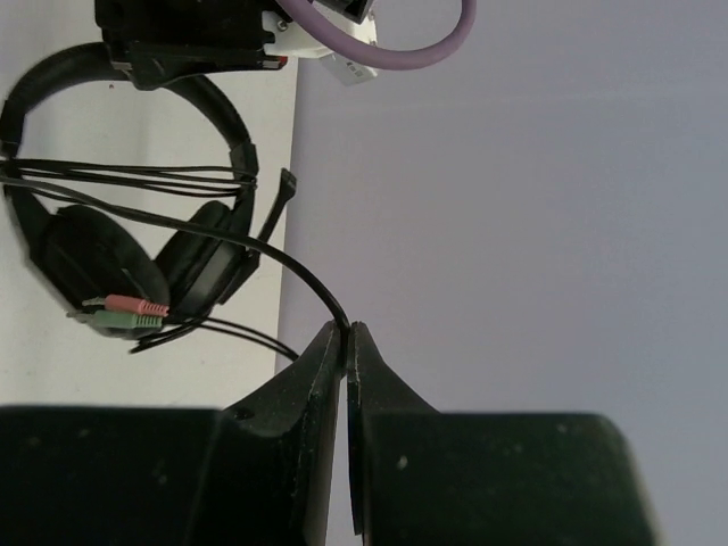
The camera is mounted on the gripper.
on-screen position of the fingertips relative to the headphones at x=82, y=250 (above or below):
below
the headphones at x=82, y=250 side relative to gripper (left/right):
left
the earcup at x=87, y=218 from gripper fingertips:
19.5 cm
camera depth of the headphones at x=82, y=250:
25.1 cm
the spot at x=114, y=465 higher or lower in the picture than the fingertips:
lower
